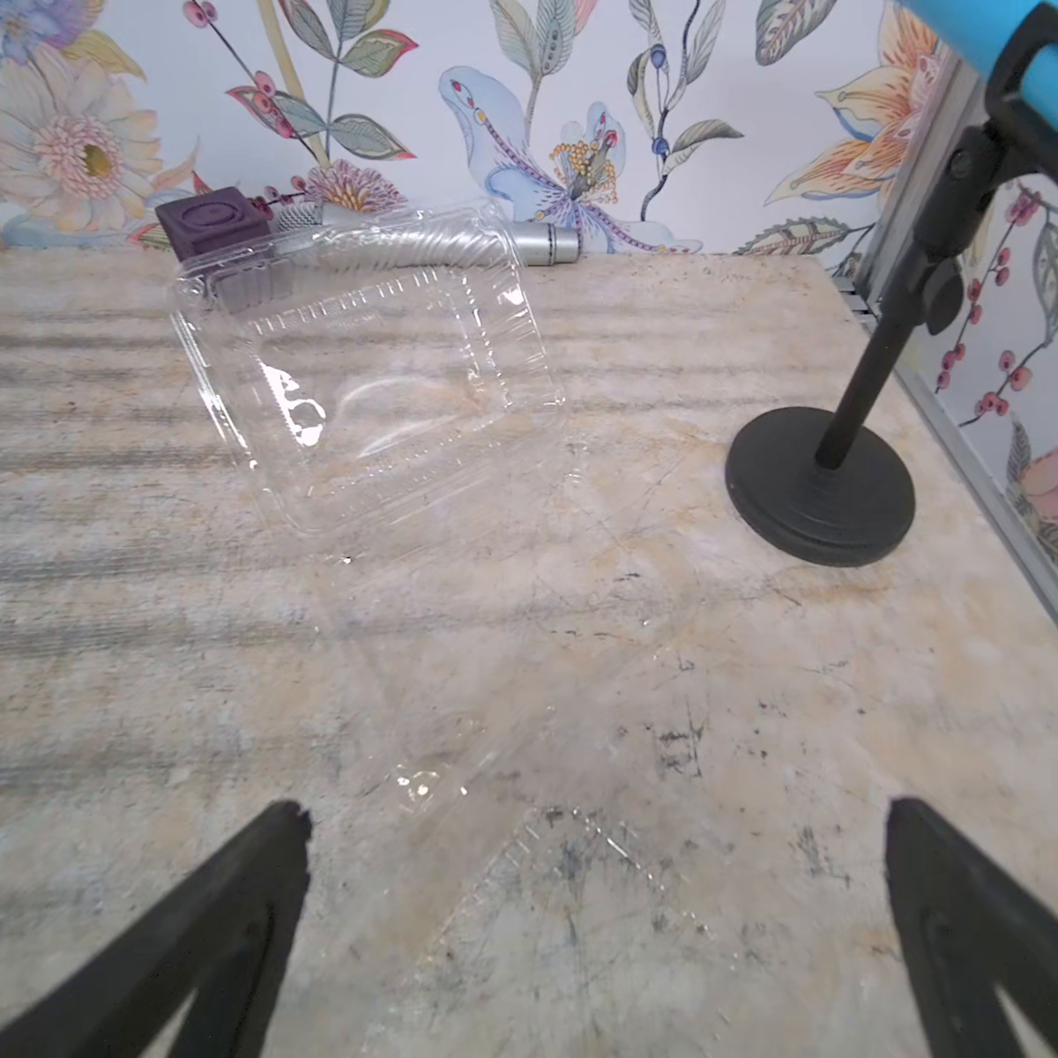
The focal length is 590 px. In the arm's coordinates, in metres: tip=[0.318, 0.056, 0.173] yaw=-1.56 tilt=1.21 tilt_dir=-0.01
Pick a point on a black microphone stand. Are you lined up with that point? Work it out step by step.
Black microphone stand: at (819, 493)
Going straight down, the gripper lands at: (571, 986)
Offset right in the picture ≈ 0.141 m
Offset up in the picture ≈ 0.222 m
Picture right, in the arm's axes = (cos(yaw), sin(yaw)) = (cos(-1.56), sin(-1.56)) = (0.011, -1.000)
Picture up, in the arm's axes = (-sin(yaw), cos(yaw)) = (1.000, 0.011)
Move = offset right * picture right + offset up * picture up = 0.141 * (0.011, -1.000) + 0.222 * (1.000, 0.011) = (0.224, -0.139) m
Target = tip + move = (0.318, 0.056) + (0.224, -0.139) = (0.542, -0.083) m
Length of the move = sqrt(0.224^2 + (-0.139)^2) = 0.264 m
Lined up (within 0.02 m)? 0.264 >= 0.02, so no
